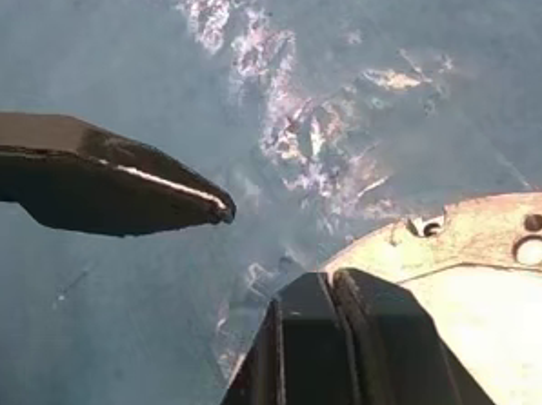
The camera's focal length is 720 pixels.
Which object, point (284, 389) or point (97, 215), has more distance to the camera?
point (97, 215)
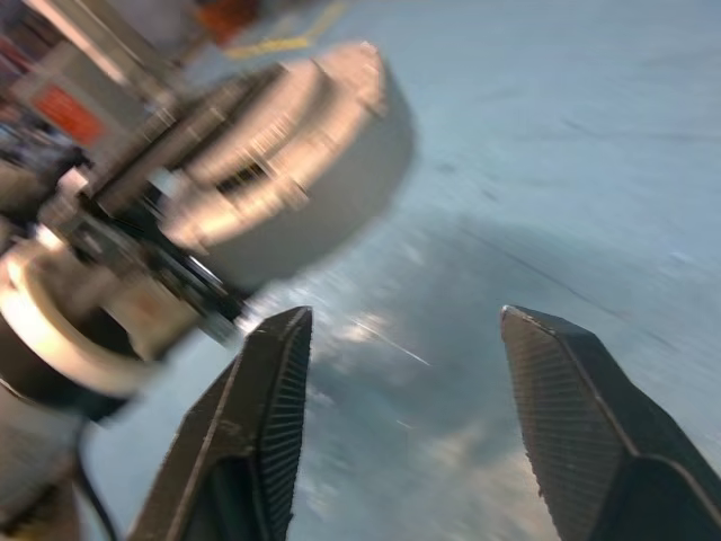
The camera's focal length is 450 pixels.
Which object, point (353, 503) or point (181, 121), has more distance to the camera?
point (353, 503)
